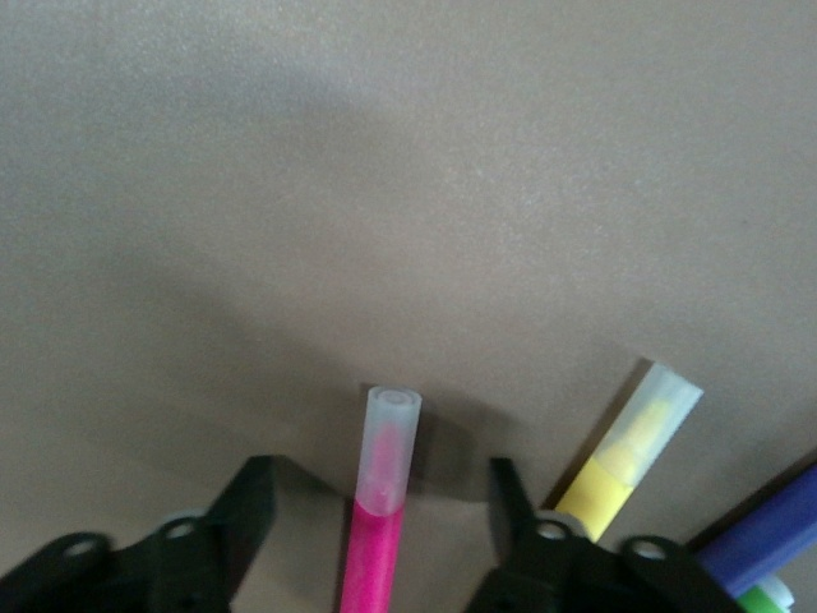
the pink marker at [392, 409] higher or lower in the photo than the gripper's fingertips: higher
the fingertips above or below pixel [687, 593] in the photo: above
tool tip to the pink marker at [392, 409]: 42 mm
